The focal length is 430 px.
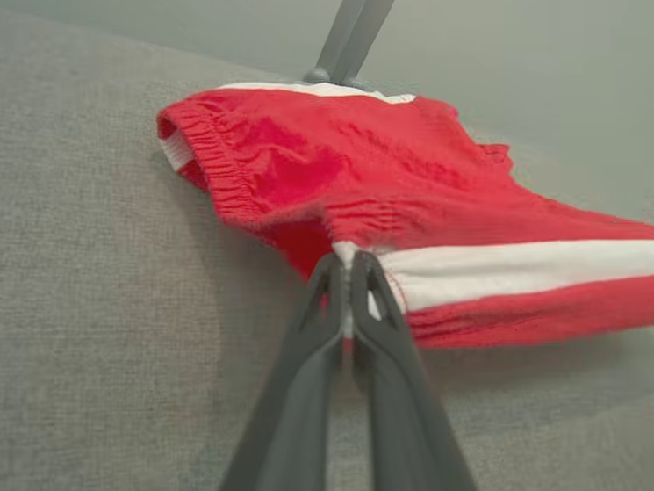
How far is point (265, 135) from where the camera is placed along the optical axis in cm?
21.8

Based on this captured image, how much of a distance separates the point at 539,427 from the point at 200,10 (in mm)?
604

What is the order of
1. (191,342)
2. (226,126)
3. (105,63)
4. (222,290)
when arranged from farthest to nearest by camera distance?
(105,63) → (226,126) → (222,290) → (191,342)

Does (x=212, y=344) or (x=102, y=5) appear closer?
(x=212, y=344)

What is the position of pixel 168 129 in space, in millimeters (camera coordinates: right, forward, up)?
(-83, 226, 61)

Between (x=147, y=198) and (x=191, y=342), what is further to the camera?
(x=147, y=198)

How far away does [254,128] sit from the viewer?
0.219m

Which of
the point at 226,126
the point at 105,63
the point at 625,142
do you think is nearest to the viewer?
the point at 226,126

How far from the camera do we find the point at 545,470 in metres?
0.209

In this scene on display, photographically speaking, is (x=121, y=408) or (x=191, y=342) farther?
(x=191, y=342)

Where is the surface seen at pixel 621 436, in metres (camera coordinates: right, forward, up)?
(0.173, 0.244, -0.112)

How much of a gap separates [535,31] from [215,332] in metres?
0.759

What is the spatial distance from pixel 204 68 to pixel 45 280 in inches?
8.42

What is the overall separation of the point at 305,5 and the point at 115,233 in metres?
0.519

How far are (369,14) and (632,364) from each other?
561mm

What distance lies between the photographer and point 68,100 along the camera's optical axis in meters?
0.236

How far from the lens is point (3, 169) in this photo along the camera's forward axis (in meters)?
0.193

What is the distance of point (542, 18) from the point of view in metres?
0.683

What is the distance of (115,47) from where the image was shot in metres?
0.293

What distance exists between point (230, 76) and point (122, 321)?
0.227 m

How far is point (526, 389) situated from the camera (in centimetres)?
23.4

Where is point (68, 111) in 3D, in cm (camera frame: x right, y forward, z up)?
(-14.0, 23.1, 7.2)

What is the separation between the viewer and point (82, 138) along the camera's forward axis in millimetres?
222
